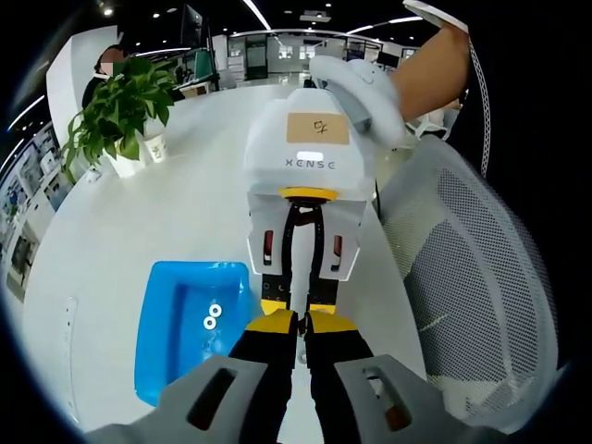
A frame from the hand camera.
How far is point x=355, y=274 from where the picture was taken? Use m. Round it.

About 0.24m

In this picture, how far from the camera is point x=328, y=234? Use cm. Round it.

About 14cm

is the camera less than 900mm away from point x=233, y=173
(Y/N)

Y

